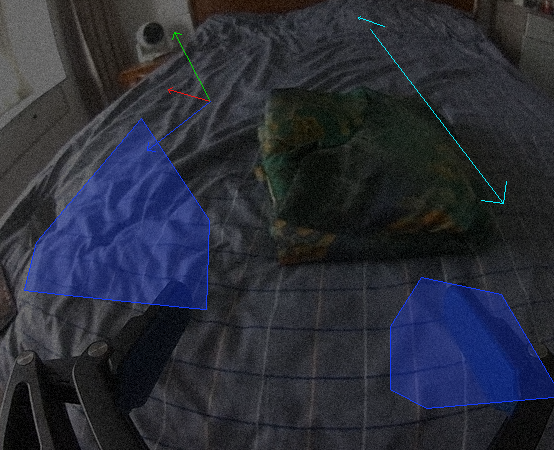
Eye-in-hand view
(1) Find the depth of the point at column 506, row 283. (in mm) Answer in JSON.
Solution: {"result_mm": 218}
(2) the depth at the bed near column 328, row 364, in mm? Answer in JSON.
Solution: {"result_mm": 209}
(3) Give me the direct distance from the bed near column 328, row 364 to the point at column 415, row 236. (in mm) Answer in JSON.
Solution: {"result_mm": 148}
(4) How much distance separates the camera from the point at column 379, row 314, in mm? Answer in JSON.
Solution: {"result_mm": 233}
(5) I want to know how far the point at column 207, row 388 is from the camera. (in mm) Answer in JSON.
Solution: {"result_mm": 208}
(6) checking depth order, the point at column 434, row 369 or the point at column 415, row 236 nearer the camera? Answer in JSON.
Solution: {"result": "point at column 434, row 369"}
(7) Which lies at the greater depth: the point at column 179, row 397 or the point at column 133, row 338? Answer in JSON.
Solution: {"result": "point at column 179, row 397"}
